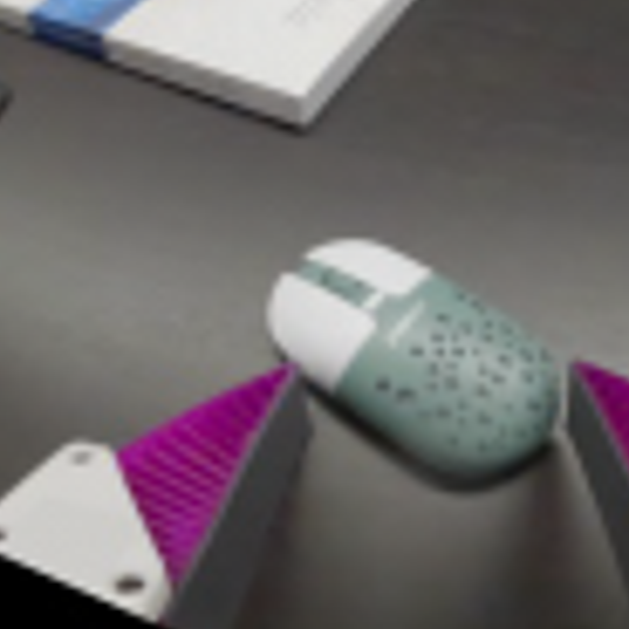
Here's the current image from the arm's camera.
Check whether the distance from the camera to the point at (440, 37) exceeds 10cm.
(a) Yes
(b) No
(a) Yes
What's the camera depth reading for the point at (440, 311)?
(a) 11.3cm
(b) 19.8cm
(b) 19.8cm
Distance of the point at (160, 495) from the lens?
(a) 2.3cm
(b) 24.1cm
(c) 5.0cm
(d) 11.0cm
(d) 11.0cm
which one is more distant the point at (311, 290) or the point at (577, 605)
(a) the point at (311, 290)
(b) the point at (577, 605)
(a) the point at (311, 290)
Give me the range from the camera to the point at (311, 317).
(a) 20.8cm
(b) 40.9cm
(a) 20.8cm
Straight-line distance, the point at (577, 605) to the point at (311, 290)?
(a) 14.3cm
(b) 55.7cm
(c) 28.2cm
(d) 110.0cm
(a) 14.3cm
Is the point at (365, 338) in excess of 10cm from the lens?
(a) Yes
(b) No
(a) Yes
